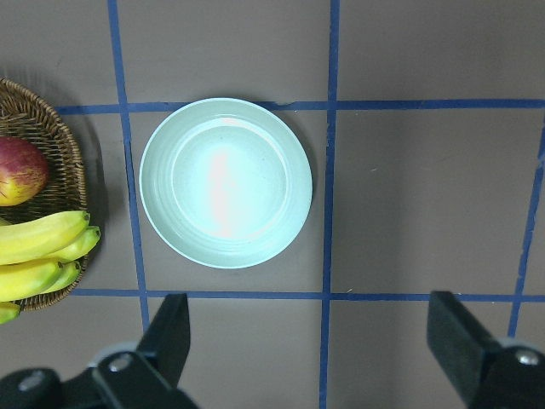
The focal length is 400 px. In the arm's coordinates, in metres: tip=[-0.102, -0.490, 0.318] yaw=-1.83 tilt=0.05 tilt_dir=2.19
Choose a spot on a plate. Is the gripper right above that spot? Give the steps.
Plate: pixel (226, 179)
Where the gripper would land: (303, 172)
Gap right in the image ≈ -0.091 m
Gap up in the image ≈ -0.009 m
Image right, in the arm's axes = (cos(yaw), sin(yaw)) = (cos(-1.83), sin(-1.83)) = (-0.256, -0.967)
Image up, in the arm's axes = (-sin(yaw), cos(yaw)) = (0.967, -0.256)
Move = gap right × image right + gap up × image up = -0.091 × (-0.256, -0.967) + (-0.009) × (0.967, -0.256) = (0.015, 0.090) m
Goal = tip + move = (-0.102, -0.490) + (0.015, 0.090) = (-0.087, -0.400) m
Length of the move = √(0.015² + 0.090²) = 0.091 m
Lined up (within 0.02 m)? 0.091 ≥ 0.02, so no
